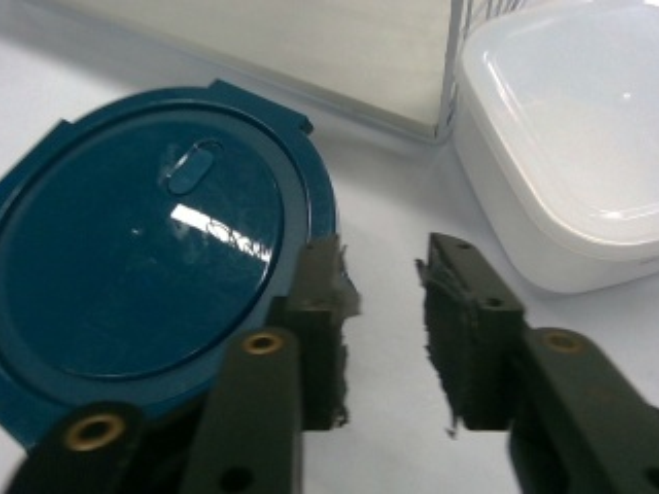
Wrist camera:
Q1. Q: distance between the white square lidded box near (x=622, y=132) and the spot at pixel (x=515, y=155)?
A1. Approximately 43mm.

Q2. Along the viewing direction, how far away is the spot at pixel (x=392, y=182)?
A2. Approximately 246mm.

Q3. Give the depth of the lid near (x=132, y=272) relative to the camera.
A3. Approximately 166mm.

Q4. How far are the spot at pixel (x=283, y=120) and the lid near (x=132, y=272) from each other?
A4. Approximately 85mm.

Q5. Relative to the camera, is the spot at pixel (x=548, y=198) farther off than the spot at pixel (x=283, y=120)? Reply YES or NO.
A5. NO.

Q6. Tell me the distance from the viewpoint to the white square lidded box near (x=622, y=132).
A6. Approximately 167mm.

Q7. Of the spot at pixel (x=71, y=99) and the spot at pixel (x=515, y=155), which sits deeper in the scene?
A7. The spot at pixel (x=71, y=99).

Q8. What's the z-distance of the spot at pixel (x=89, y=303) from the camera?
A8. Approximately 164mm.

